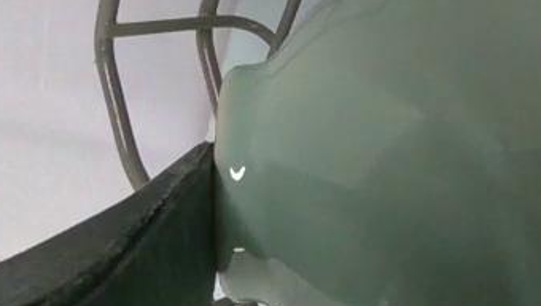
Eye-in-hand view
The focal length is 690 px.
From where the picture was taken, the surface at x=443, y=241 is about 10.5 cm away.
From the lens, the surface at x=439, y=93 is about 10.6 cm away.
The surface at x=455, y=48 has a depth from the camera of 10.8 cm.
